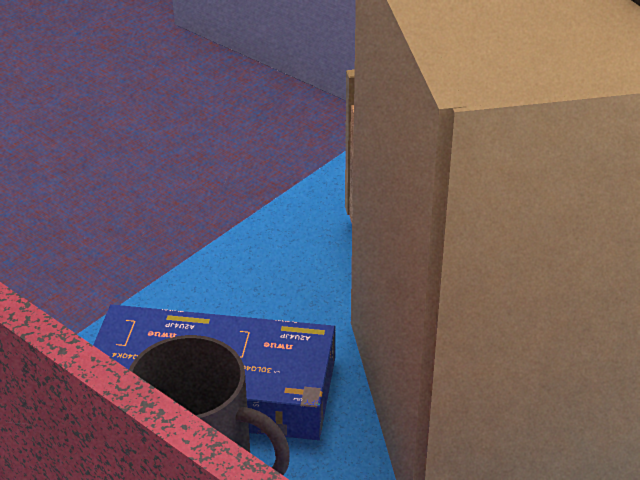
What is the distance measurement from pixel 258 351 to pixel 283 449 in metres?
0.13

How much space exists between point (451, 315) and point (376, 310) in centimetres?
16.4

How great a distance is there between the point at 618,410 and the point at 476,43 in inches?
10.80

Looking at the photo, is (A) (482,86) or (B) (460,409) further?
(B) (460,409)

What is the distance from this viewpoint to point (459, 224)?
63.1cm

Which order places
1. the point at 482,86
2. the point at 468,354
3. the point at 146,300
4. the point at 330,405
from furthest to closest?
the point at 146,300 → the point at 330,405 → the point at 468,354 → the point at 482,86

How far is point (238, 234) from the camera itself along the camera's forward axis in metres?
1.06

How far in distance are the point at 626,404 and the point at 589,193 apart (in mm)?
187

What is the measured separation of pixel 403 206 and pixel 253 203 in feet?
4.70

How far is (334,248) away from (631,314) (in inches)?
15.19

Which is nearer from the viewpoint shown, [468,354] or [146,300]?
[468,354]

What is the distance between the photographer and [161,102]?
2393mm

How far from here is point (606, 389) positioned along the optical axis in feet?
2.43

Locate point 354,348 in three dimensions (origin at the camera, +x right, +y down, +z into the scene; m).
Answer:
(0.028, 0.089, 0.940)

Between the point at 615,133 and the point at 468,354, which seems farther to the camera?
the point at 468,354

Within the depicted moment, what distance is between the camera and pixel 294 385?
856 millimetres

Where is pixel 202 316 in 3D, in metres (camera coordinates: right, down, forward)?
(-0.094, 0.061, 0.916)

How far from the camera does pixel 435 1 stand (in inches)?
26.67

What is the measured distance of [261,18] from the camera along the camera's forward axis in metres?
2.44

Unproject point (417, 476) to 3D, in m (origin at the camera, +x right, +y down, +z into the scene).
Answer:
(0.065, 0.159, 0.768)

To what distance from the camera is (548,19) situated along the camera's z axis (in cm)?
65.9

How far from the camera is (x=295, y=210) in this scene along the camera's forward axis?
1.08 metres

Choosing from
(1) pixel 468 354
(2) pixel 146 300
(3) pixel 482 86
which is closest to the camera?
(3) pixel 482 86
